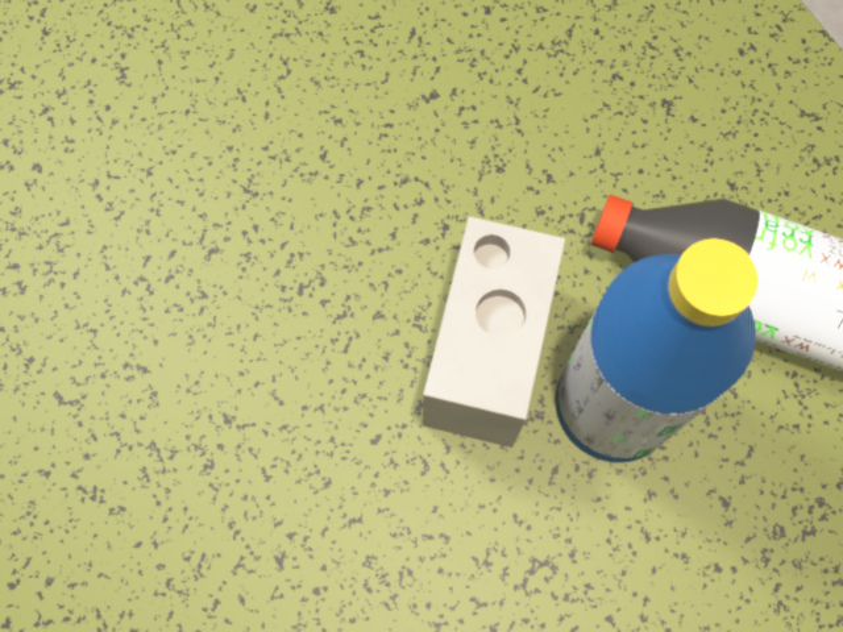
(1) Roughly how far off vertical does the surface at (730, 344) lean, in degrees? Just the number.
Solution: 27
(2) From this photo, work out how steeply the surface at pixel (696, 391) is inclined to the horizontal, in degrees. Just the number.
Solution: 63
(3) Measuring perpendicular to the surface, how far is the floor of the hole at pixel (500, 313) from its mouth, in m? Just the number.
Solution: 0.011
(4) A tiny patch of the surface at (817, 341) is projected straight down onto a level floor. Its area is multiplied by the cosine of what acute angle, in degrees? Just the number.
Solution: 67
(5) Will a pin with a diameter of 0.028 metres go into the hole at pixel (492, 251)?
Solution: No
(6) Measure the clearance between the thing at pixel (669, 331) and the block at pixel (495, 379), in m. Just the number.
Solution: 0.017
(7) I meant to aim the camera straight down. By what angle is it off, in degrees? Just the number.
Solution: 19
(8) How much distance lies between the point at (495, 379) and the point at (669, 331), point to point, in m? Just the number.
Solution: 0.116
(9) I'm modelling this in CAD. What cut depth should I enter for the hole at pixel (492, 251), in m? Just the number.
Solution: 0.013
